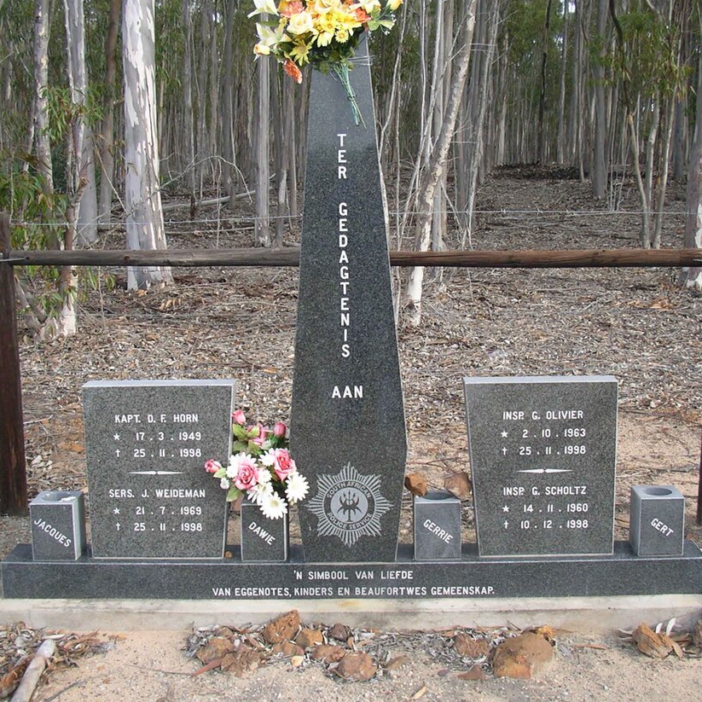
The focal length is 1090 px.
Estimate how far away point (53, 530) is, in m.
3.774
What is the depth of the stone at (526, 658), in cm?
336.1
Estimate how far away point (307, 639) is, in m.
3.502
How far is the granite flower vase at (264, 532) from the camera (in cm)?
371.1
